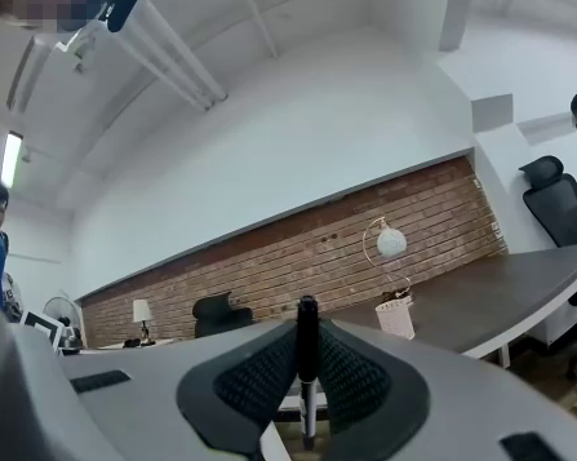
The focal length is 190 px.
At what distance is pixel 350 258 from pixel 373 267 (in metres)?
0.153

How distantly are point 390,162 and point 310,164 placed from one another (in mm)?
507

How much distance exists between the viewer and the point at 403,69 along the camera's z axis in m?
1.099

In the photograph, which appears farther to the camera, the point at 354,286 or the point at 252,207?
the point at 252,207

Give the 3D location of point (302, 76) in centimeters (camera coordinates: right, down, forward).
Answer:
(9.2, -132.5, 141.0)

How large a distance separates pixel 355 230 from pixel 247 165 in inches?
35.71

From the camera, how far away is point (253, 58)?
5.396ft

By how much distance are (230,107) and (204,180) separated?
29.43 inches

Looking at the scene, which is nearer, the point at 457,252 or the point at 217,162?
the point at 457,252

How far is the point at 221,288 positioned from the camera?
1.459 m

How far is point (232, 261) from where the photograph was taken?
1462 millimetres

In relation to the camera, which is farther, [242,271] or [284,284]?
[242,271]

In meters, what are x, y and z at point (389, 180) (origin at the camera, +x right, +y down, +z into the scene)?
(0.658, -0.333, 1.150)

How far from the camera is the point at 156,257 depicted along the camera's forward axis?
1.605m

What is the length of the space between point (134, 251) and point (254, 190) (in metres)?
1.502

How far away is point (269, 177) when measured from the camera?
1.317 metres

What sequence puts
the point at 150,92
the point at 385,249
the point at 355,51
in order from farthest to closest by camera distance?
the point at 150,92 → the point at 355,51 → the point at 385,249

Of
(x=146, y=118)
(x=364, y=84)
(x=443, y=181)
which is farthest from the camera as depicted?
(x=146, y=118)

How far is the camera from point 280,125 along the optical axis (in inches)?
54.05

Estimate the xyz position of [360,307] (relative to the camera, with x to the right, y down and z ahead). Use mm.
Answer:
(375, 415, 946)

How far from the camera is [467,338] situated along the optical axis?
0.920 ft

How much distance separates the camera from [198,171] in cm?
159.4

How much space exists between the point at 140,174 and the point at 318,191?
214.7cm
